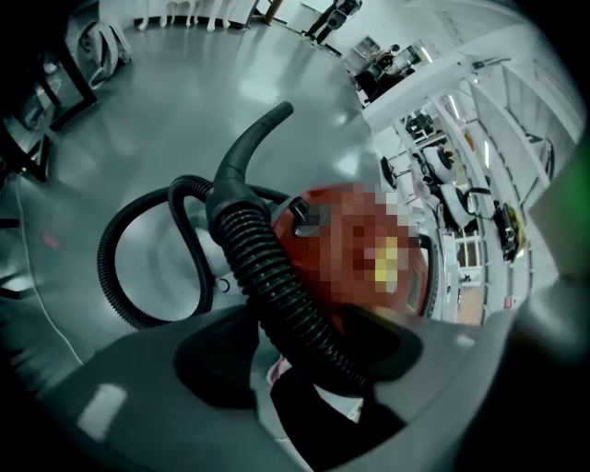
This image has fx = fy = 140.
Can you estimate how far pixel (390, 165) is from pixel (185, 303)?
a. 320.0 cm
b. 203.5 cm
b
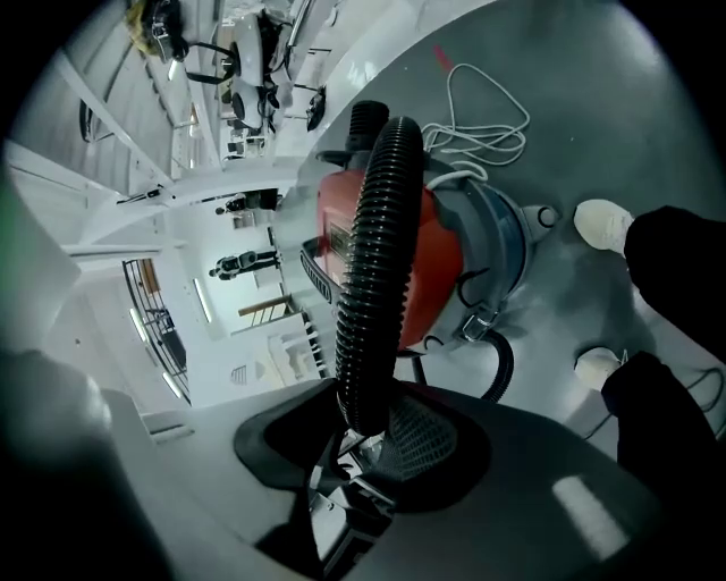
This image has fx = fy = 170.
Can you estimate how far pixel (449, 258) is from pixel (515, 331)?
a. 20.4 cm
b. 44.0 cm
b
